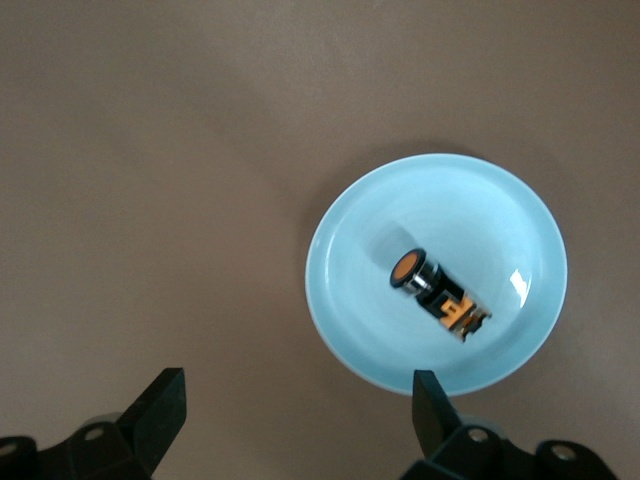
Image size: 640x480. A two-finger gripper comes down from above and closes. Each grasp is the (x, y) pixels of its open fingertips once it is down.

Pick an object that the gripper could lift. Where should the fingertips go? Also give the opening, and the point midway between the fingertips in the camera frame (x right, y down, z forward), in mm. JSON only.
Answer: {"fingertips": [[411, 311], [463, 263]], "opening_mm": 53, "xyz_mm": [84, 33, 288]}

